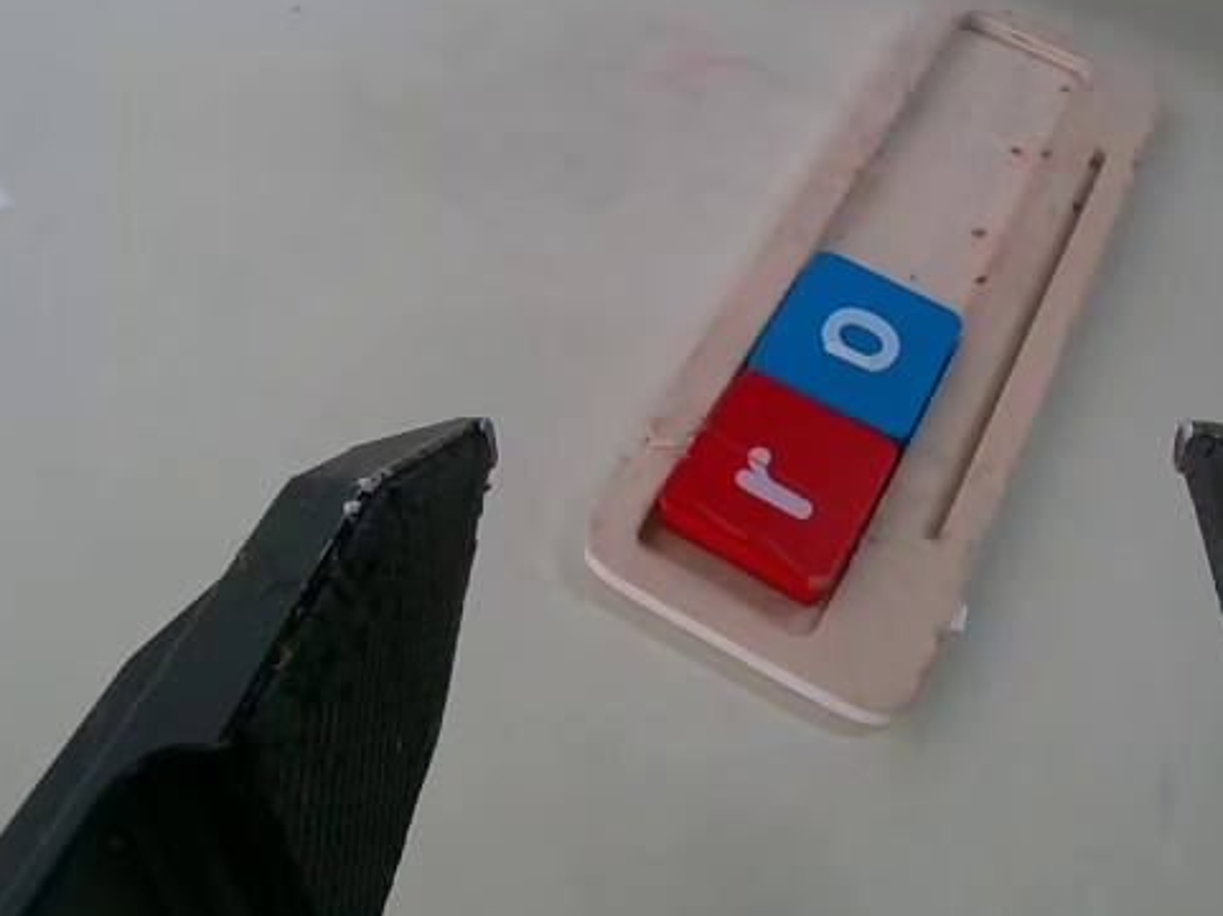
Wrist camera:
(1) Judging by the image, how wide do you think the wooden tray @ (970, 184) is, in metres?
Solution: To fit around the wooden tray @ (970, 184), the fingers should spread 0.058 m.
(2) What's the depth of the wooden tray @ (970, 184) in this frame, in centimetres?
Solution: The wooden tray @ (970, 184) sits 21.1 cm from the camera.
